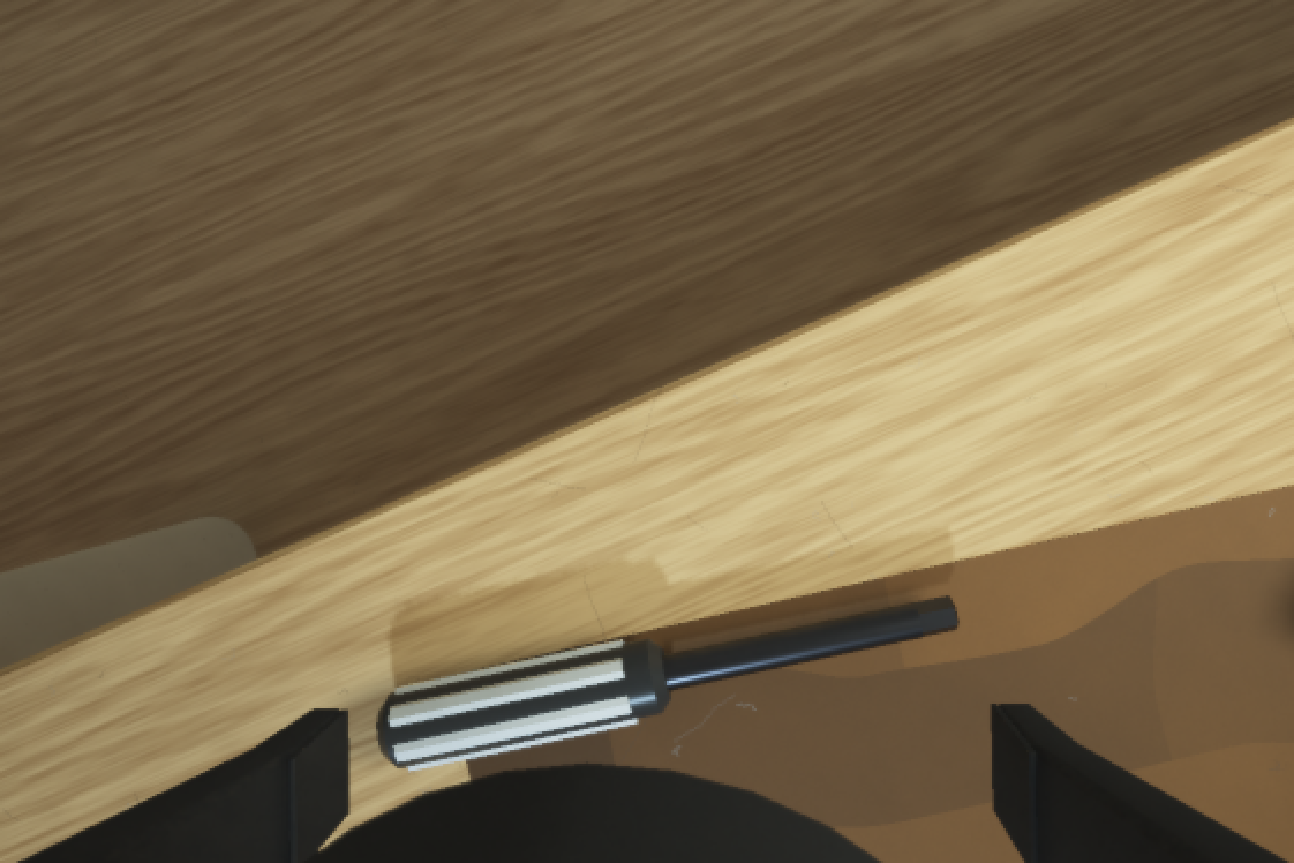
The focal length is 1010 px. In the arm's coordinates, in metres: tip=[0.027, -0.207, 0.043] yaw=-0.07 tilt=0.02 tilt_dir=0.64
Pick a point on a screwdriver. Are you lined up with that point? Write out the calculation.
Screwdriver: at (612, 684)
Where the gripper would land: (688, 586)
Offset right in the picture ≈ -0.020 m
Offset up in the picture ≈ -0.020 m
Picture right, in the arm's axes = (cos(yaw), sin(yaw)) = (cos(-0.07), sin(-0.07)) = (0.998, -0.070)
Picture up, in the arm's axes = (-sin(yaw), cos(yaw)) = (0.070, 0.998)
Move = offset right × picture right + offset up × picture up = -0.020 × (0.998, -0.070) + (-0.020) × (0.070, 0.998) = (-0.021, -0.019) m
Goal = tip + move = (0.027, -0.207) + (-0.021, -0.019) = (0.006, -0.226) m
Length of the move = √((-0.021)² + (-0.019)²) = 0.028 m
Lined up (within 0.02 m)? 0.028 ≥ 0.02, so no
